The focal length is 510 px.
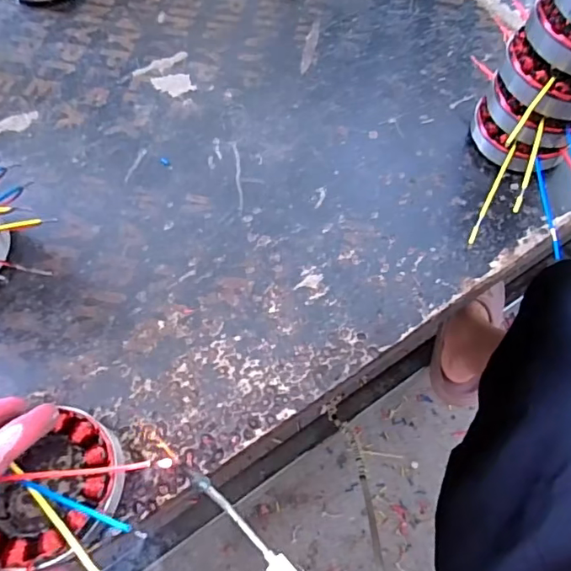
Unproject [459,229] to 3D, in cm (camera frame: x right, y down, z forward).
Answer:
(14.6, -4.8, 40.6)

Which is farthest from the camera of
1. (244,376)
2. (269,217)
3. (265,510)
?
(265,510)

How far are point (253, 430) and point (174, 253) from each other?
0.152 metres

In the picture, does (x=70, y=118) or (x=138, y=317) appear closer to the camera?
(x=138, y=317)

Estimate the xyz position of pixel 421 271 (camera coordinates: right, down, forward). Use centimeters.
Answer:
(11.0, -1.2, 39.4)

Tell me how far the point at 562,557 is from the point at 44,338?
0.386 meters

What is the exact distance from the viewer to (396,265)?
398 mm

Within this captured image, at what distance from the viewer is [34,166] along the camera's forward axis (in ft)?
1.487

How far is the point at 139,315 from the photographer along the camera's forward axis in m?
0.394

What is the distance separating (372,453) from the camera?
2.815ft

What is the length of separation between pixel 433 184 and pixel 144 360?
27.4 centimetres

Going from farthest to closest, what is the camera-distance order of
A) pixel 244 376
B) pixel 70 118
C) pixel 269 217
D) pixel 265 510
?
pixel 265 510, pixel 70 118, pixel 269 217, pixel 244 376

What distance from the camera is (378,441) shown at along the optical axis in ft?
2.855

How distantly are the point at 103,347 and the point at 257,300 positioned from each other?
0.115 metres

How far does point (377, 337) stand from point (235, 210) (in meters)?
0.160

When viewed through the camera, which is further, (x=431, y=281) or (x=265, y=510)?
(x=265, y=510)

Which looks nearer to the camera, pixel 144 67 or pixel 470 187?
pixel 470 187

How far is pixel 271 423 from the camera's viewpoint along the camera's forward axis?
13.96 inches

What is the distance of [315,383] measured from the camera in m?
0.363

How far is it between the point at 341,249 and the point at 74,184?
23.3cm

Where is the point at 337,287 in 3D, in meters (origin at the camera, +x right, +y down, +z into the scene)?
(0.042, 0.000, 0.393)

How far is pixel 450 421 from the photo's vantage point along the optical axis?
0.870 metres

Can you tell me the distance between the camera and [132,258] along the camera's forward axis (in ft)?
1.349
